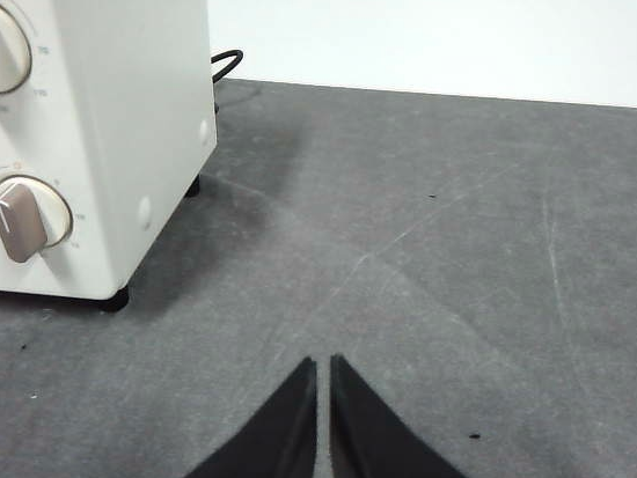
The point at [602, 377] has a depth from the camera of 0.279 metres.
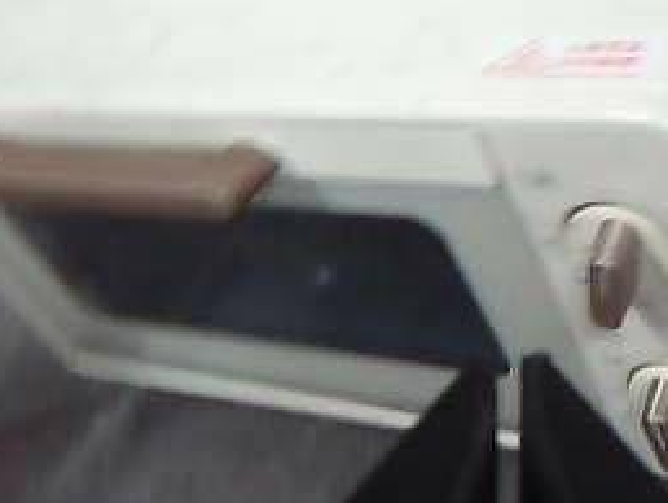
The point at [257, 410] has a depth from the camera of 0.576 metres.
